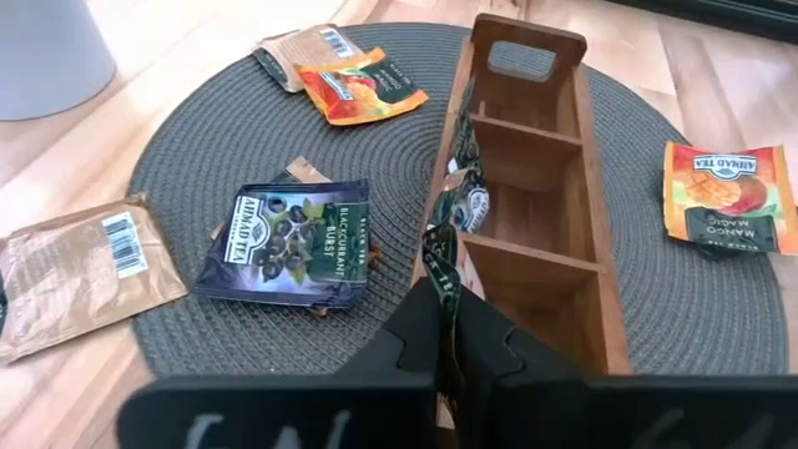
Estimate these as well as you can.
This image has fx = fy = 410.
Measured across, the dark blue sachet comes to 0.072 m.
The distance from the camera to the dark blue sachet is 0.189 m.
Seen from the camera, the tray lies at a depth of 0.216 m.
